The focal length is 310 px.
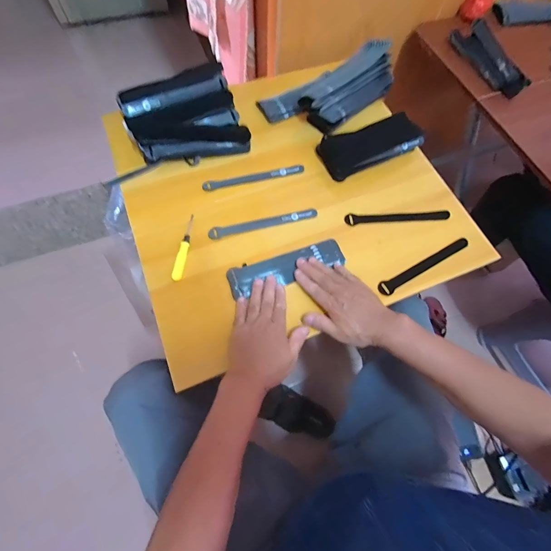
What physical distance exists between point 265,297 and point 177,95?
0.41 metres

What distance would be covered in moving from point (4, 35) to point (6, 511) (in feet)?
7.70

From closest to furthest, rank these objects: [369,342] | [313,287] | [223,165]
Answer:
[369,342] < [313,287] < [223,165]

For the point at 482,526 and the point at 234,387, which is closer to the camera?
the point at 482,526

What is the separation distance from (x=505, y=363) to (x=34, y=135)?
2.84 meters

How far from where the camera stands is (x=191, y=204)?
57.1 cm

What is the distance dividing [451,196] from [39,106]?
255.5cm

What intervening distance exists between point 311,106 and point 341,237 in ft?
0.90

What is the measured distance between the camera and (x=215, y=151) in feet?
2.03

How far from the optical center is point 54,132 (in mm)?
2153

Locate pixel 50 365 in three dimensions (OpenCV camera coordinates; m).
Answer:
(-0.690, 0.278, 0.966)

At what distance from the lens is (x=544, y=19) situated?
822 millimetres

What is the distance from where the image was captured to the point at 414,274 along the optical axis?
56.3cm

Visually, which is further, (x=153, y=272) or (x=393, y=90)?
(x=393, y=90)

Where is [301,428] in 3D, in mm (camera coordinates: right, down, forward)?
(73, 422, 856)

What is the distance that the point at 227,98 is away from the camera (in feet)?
1.95

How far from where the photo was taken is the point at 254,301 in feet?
1.60

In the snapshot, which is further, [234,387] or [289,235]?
[289,235]

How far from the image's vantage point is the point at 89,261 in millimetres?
1068

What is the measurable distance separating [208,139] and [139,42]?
148.0 cm

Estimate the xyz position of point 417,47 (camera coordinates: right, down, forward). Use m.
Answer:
(0.363, -0.584, 0.791)

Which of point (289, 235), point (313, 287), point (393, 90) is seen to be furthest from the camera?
point (393, 90)

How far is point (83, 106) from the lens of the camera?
2.18 metres
